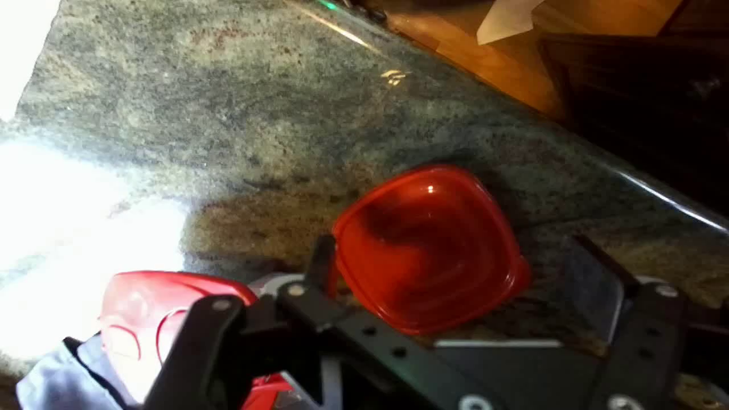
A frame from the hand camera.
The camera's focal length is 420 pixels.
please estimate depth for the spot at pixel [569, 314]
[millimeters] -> It's roughly 414 mm from the lens.
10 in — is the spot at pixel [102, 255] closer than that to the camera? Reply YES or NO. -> NO
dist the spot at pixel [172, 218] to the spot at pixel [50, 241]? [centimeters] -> The distance is about 15 cm.
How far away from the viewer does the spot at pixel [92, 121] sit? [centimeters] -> Roughly 40 cm.
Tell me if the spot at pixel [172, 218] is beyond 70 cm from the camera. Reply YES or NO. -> NO
